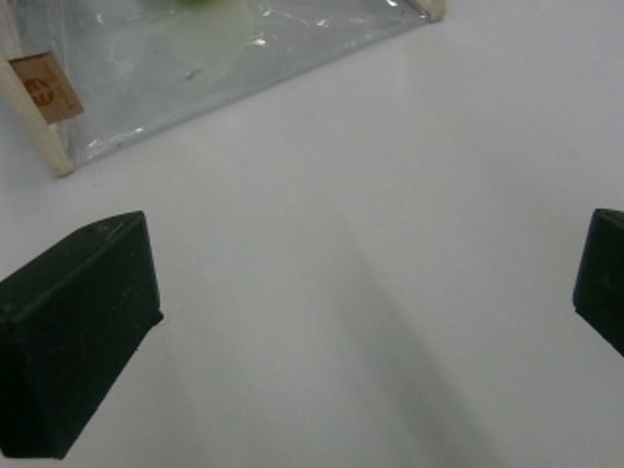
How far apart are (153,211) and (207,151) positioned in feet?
0.143

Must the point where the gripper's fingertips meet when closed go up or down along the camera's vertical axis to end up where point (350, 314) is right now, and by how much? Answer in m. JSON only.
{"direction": "down", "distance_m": 0.027}

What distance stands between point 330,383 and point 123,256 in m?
0.107

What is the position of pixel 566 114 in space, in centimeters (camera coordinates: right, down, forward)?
(13.8, -6.5, 22.1)

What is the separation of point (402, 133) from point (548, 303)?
11.0 centimetres

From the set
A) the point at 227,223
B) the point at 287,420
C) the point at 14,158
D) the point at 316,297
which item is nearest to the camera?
the point at 287,420

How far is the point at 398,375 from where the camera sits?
0.161 metres

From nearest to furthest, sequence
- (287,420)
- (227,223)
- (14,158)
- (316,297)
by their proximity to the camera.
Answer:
(287,420) < (316,297) < (227,223) < (14,158)

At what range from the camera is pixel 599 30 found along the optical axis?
253 millimetres

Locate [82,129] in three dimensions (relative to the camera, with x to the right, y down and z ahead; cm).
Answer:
(-12.8, -5.9, 24.4)

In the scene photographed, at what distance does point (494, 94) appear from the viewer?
0.764 ft

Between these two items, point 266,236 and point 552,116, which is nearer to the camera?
point 266,236

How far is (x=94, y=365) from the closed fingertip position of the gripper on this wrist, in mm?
67

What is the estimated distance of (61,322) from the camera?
0.064 metres

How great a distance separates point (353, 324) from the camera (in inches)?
6.80

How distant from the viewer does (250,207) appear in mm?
207

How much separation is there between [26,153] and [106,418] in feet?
0.515

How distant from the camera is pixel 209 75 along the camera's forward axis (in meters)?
0.261

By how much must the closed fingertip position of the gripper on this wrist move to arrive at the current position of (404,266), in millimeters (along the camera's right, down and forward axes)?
(26, 8, 73)

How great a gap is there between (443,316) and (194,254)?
0.113 metres

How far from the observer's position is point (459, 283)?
17.8 cm

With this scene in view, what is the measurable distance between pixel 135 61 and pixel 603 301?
0.935 feet

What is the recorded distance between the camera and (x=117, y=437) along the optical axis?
0.160 meters

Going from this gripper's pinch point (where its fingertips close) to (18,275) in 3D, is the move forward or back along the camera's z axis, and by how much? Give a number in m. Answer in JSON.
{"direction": "back", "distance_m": 0.044}

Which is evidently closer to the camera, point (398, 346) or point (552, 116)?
point (398, 346)

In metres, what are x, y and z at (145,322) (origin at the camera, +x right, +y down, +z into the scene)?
(-0.033, 0.018, 0.085)
